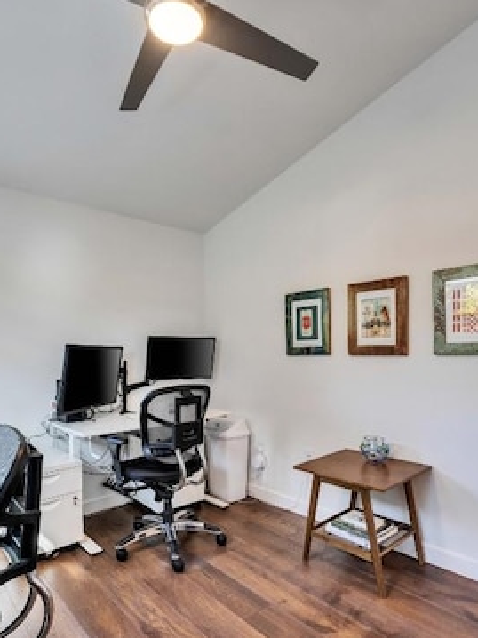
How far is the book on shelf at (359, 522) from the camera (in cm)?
243.9
